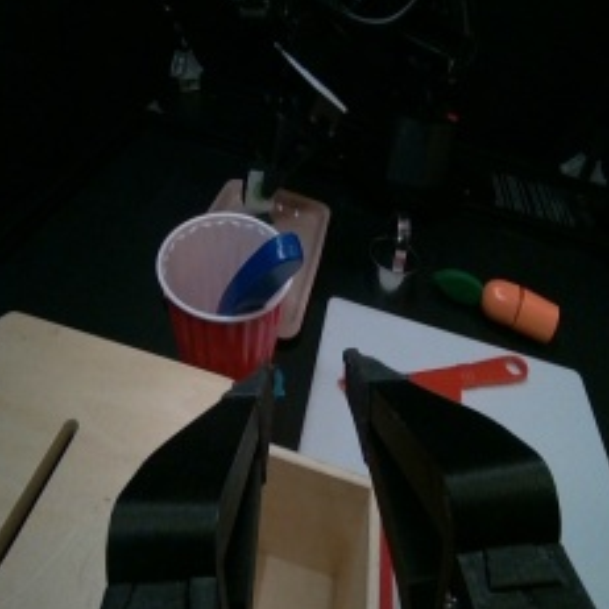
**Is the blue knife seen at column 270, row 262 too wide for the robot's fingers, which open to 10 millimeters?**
Yes.

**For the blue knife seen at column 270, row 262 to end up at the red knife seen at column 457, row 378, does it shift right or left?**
Right.

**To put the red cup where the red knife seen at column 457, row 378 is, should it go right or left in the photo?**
Right.

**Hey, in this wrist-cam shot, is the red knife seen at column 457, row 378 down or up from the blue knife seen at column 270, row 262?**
Down.

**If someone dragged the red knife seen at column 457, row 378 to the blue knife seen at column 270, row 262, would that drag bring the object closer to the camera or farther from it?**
Closer.

